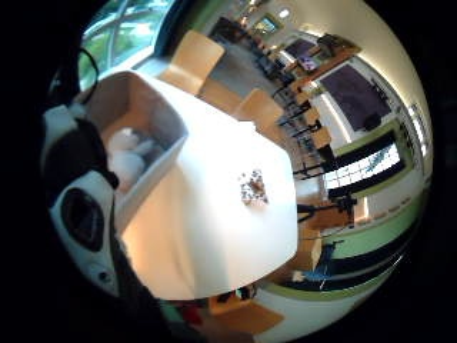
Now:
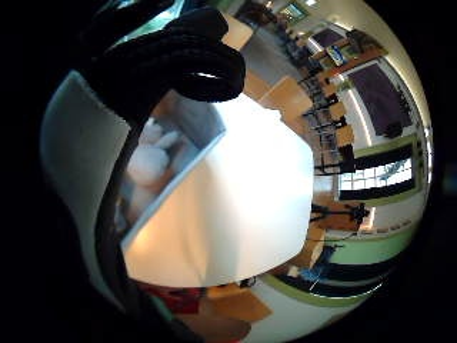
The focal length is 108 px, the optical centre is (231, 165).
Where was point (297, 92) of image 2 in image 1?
[268, 102]
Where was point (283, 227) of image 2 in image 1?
[270, 230]
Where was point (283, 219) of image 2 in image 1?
[268, 222]
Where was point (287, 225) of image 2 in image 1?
[274, 227]
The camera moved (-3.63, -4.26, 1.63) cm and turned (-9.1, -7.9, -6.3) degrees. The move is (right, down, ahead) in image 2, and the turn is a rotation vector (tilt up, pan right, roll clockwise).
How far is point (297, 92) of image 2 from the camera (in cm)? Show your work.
Match in image 1: (268, 102)
Lens distortion: too large to triangulate
Depth by eye ~ 63.6 cm
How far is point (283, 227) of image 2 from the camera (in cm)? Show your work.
Match in image 1: (270, 230)
Lens distortion: too large to triangulate
Depth by eye ~ 42.9 cm
